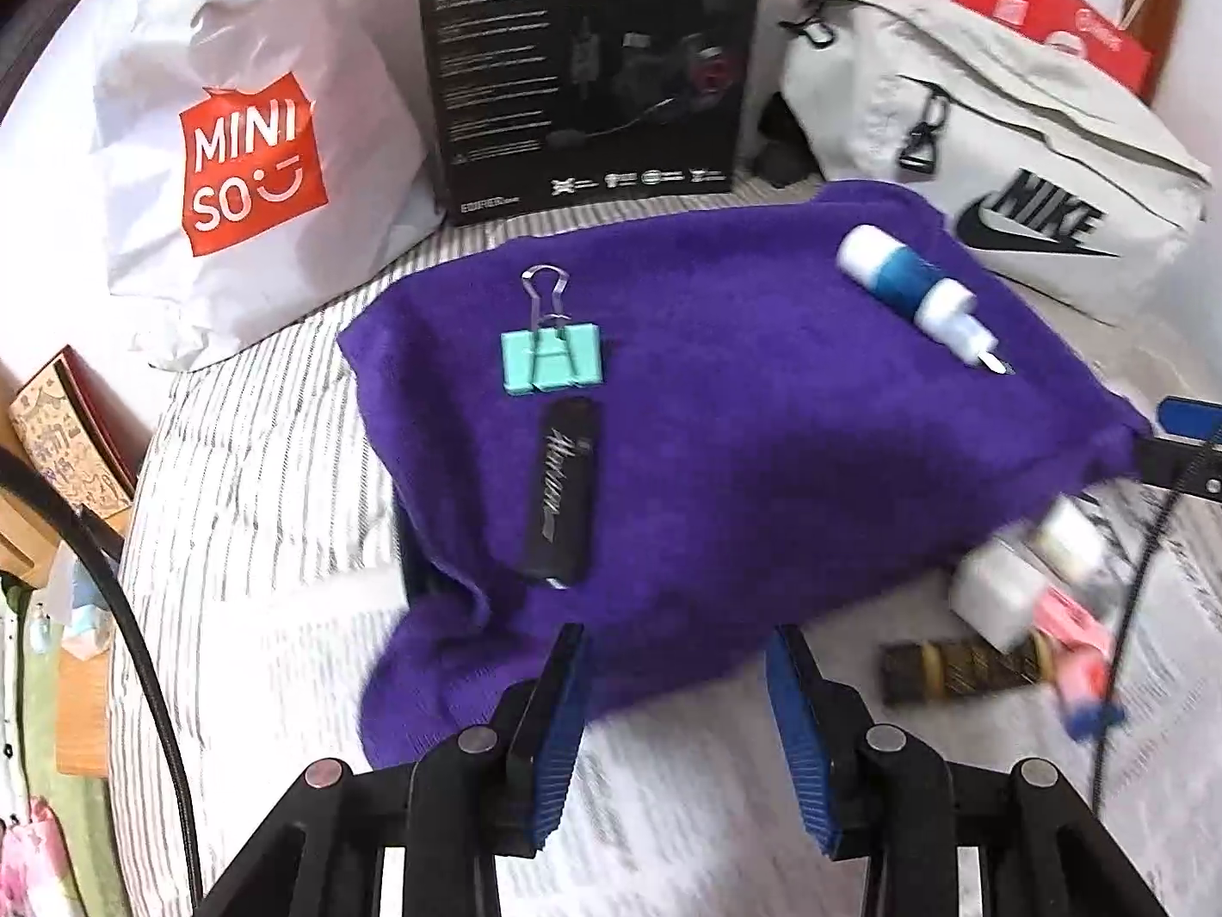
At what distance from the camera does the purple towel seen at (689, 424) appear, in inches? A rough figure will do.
Somewhere near 9in.
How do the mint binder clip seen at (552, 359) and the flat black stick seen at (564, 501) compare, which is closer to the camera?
The flat black stick is in front.
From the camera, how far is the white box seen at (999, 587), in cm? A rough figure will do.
The white box seen at (999, 587) sits about 16cm away.
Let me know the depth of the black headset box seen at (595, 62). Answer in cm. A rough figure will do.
I'd say 24cm.
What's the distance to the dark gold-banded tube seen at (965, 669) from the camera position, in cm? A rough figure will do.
It's 16cm away.
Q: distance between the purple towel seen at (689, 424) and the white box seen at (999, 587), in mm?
Roughly 138mm.
